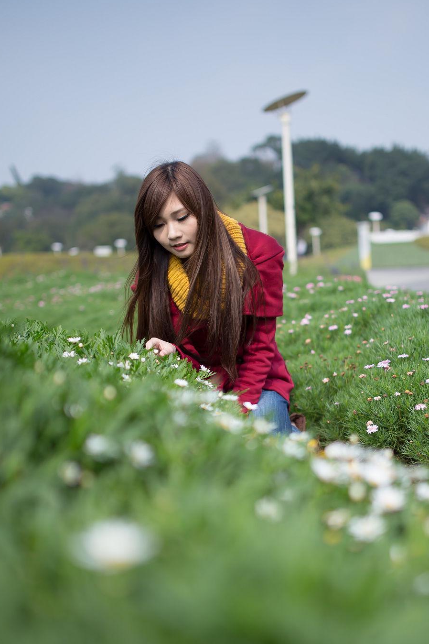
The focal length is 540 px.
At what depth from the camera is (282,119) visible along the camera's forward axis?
11479 millimetres

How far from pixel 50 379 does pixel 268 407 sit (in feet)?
5.35

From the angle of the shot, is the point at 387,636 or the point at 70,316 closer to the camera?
the point at 387,636

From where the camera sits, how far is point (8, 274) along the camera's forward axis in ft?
66.1

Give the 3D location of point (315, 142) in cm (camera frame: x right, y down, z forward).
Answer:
(1221, -2177, 6649)

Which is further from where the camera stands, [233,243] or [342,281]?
[342,281]

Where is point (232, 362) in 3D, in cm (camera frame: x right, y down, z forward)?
(9, 21, 278)

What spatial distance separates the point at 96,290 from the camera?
1136cm

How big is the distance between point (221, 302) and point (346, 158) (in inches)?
2773

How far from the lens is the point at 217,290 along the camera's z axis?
2.66m

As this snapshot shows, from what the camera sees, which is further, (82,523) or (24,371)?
(24,371)

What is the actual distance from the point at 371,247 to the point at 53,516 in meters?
22.5

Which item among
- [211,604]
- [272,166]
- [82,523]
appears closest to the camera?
[211,604]

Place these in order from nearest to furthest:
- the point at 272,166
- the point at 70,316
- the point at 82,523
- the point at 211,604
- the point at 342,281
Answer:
the point at 211,604
the point at 82,523
the point at 342,281
the point at 70,316
the point at 272,166

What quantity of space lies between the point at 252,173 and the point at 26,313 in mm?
54783

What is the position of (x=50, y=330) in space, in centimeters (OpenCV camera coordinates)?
(-77, 4, 251)

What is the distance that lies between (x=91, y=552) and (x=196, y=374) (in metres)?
1.70

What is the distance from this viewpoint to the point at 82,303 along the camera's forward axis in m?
9.79

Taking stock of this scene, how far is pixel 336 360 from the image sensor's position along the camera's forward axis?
3625 mm

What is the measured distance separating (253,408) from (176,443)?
36.8 inches

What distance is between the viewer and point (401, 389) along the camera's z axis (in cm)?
298

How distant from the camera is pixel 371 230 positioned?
53.2 metres

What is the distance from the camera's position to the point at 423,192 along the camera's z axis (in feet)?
218
